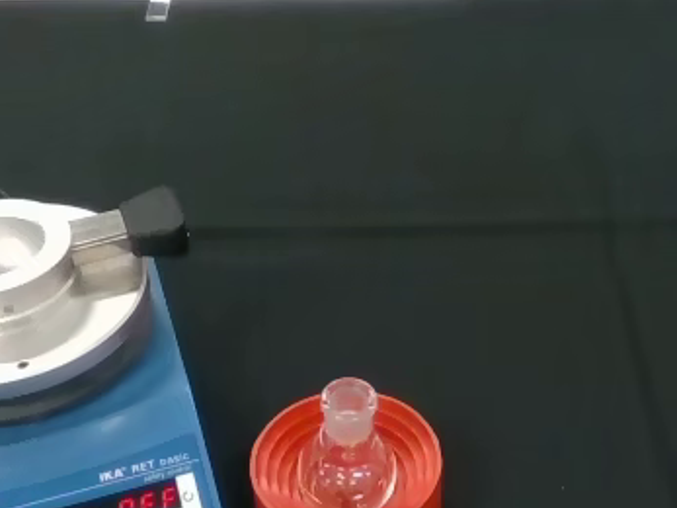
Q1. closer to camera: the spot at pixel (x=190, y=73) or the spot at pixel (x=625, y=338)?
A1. the spot at pixel (x=625, y=338)

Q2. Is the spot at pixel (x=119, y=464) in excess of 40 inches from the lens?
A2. No

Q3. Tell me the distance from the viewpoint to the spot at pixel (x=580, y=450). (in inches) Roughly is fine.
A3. Close to 25 inches.

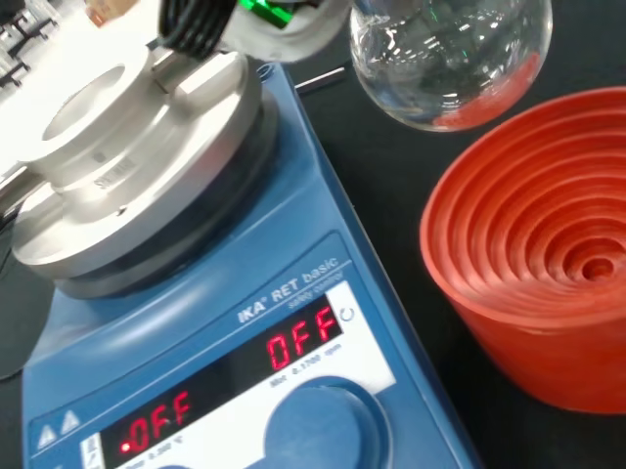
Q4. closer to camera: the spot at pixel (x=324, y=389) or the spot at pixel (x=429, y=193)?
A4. the spot at pixel (x=324, y=389)

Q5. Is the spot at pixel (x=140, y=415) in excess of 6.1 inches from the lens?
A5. Yes

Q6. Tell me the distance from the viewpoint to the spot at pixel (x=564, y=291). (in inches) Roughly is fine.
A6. Close to 7 inches.

